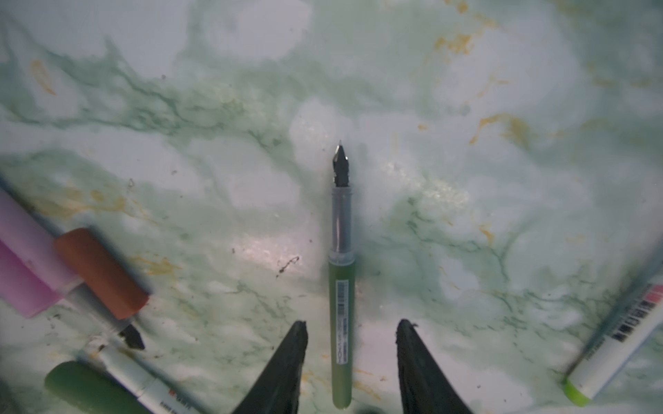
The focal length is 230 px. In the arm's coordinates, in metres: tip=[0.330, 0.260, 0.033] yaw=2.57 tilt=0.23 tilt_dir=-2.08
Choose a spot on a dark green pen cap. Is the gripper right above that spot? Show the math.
Dark green pen cap: at (93, 393)
Spot straight below the gripper: (347, 318)
Error right in the image ≈ -0.131 m
Error up in the image ≈ -0.047 m
Image right, in the arm's axes = (cos(yaw), sin(yaw)) = (cos(2.57), sin(2.57)) = (-0.841, 0.541)
Image up, in the arm's axes = (-sin(yaw), cos(yaw)) = (-0.541, -0.841)
Move = error right × image right + error up × image up = -0.131 × (-0.841, 0.541) + (-0.047) × (-0.541, -0.841) = (0.136, -0.031) m
New position = tip + move = (0.330, 0.260) + (0.136, -0.031) = (0.466, 0.229) m
Distance to move = √(0.136² + (-0.031)²) = 0.139 m
Lined up (within 0.02 m)? 0.139 ≥ 0.02, so no
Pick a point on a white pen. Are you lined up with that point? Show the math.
White pen: at (160, 398)
Spot straight below the gripper: (347, 318)
Error right in the image ≈ -0.099 m
Error up in the image ≈ -0.052 m
Image right, in the arm's axes = (cos(yaw), sin(yaw)) = (cos(2.57), sin(2.57)) = (-0.841, 0.541)
Image up, in the arm's axes = (-sin(yaw), cos(yaw)) = (-0.541, -0.841)
Move = error right × image right + error up × image up = -0.099 × (-0.841, 0.541) + (-0.052) × (-0.541, -0.841) = (0.111, -0.010) m
New position = tip + move = (0.330, 0.260) + (0.111, -0.010) = (0.441, 0.250) m
Distance to move = √(0.111² + (-0.010)²) = 0.111 m
Lined up (within 0.02 m)? 0.111 ≥ 0.02, so no
